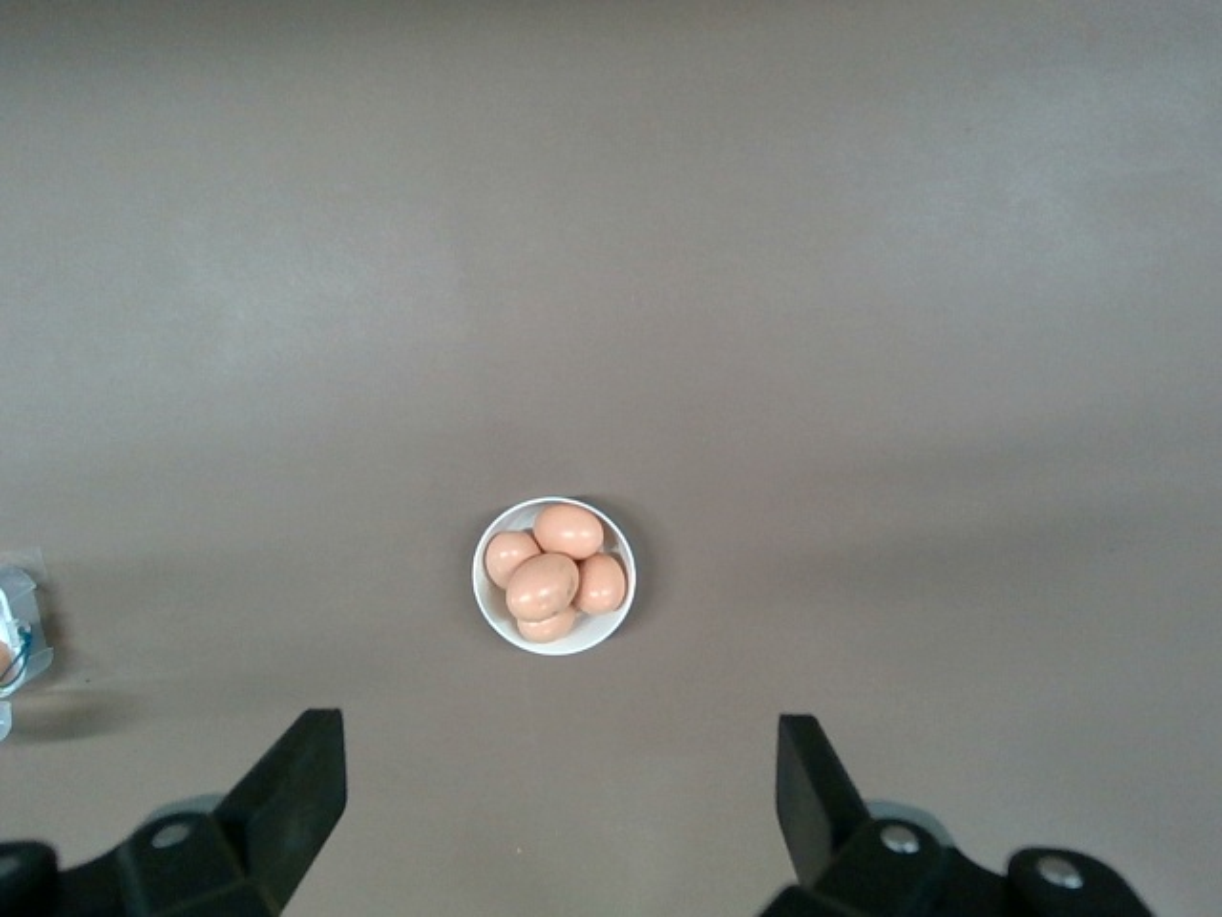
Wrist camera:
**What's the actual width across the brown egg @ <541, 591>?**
5.0 cm

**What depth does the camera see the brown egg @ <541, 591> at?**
51.3 cm

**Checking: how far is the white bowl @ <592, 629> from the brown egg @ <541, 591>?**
6.0 cm

